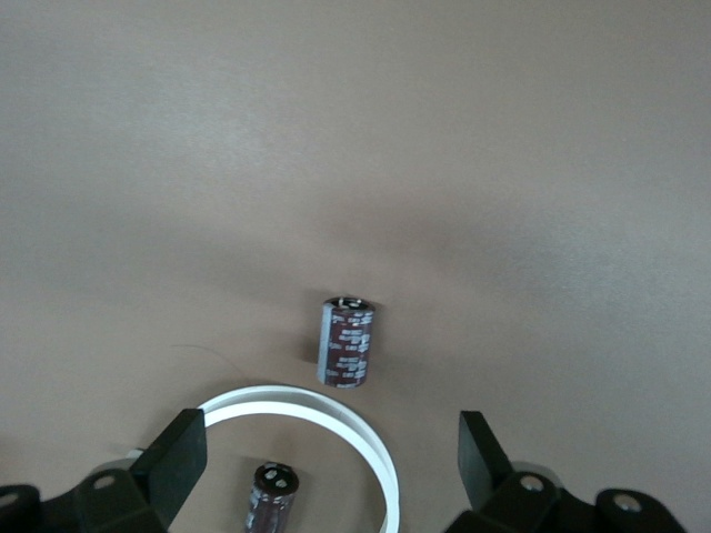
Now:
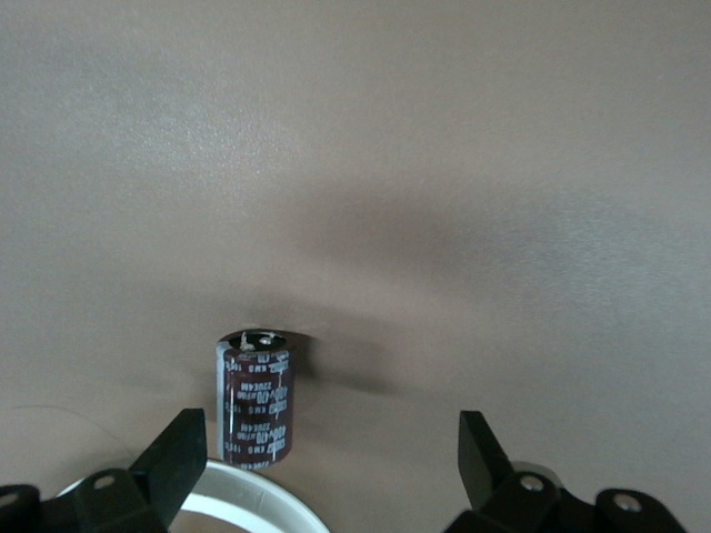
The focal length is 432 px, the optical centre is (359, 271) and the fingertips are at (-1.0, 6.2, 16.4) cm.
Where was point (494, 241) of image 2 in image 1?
[509, 244]
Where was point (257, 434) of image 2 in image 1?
[349, 364]
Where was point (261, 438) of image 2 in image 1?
[352, 367]
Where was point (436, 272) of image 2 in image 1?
[466, 264]
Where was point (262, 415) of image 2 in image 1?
[354, 352]
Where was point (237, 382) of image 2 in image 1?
[339, 328]
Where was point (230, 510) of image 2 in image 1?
[325, 418]
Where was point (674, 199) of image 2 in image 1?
[633, 220]
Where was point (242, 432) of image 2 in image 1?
[340, 362]
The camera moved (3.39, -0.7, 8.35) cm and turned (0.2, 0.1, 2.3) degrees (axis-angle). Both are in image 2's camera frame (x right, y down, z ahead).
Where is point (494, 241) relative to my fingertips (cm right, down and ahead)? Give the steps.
In image 1: (509, 244)
Lens distortion: small
Corrected for the turn = (509, 244) rotated by (-0.2, -0.1, -2.3) degrees = (507, 240)
Disparity in x = 507 - 494 = 13 px
Pixels from centre = 507 - 359 = 148 px
Depth = (focal length × move right - pixels from centre × move ahead) / disparity = (432 × 3.39 - 148 × 8.35) / 13 = (1464.48 - 1235.8) / 13 = 228.68 / 13 = 17.6 cm
Right of the camera = (x - centre x) × depth / focal length = (494 - 359) × 17.6 / 432 = 5.5 cm
Down from the camera = (y - centre y) × depth / focal length = (241 - 271) × 17.6 / 432 = -1.2 cm
From the fingertips = (right, down, depth) - fingertips = (5.5, -1.2, 17.6) - (-1.0, 6.2, 16.4) = (6.5, -7.4, 1.2) cm
Between the fingers? no
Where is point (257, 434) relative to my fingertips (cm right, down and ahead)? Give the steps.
In image 1: (349, 364)
Lens distortion: small
Corrected for the turn = (349, 364) rotated by (-0.2, -0.1, -2.3) degrees = (352, 366)
Disparity in x = 352 - 257 = 95 px
Pixels from centre = 352 - 359 = -7 px
Depth = (focal length × move right - pixels from centre × move ahead) / disparity = (432 × 3.39 - (-7) × 8.35) / 95 = (1464.48 - (-58.45)) / 95 = 1522.93 / 95 = 16.0 cm
Right of the camera = (x - centre x) × depth / focal length = (257 - 359) × 16.0 / 432 = -3.8 cm
Down from the camera = (y - centre y) × depth / focal length = (434 - 271) × 16.0 / 432 = 6.0 cm
From the fingertips = (right, down, depth) - fingertips = (-3.8, 6.0, 16.0) - (-1.0, 6.2, 16.4) = (-2.8, -0.2, -0.4) cm
Between the fingers? maybe
